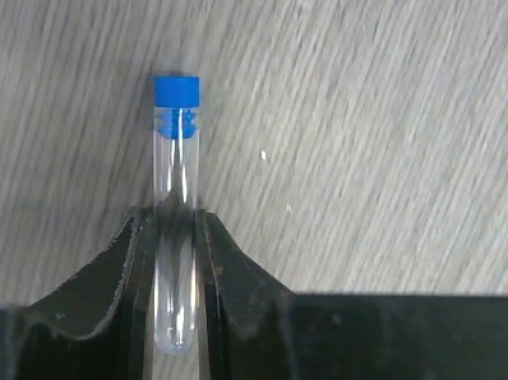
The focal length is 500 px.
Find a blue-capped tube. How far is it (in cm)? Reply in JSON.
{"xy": [175, 91], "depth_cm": 13.5}
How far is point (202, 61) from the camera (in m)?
0.145
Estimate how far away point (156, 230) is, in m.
0.138
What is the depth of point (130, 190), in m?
0.151
